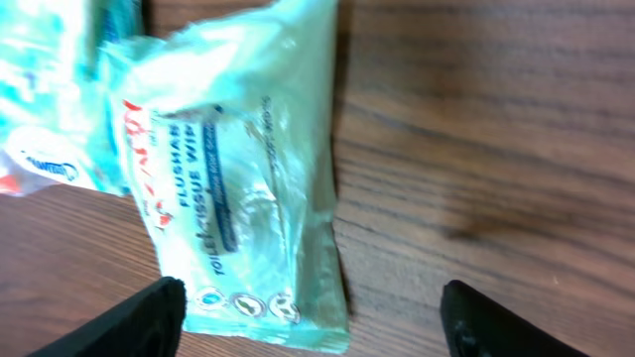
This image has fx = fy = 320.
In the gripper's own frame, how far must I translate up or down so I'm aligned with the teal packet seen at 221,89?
6 centimetres up
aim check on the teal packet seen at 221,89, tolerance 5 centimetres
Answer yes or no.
no
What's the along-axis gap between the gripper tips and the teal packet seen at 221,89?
2 centimetres
